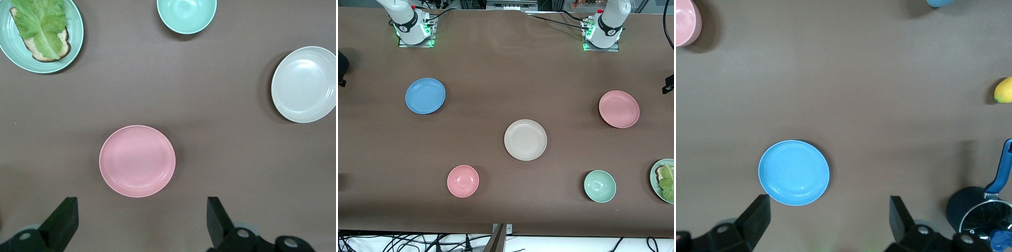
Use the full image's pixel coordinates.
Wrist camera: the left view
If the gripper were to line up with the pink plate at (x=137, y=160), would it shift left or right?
Left

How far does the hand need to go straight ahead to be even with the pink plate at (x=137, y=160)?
16.5 in

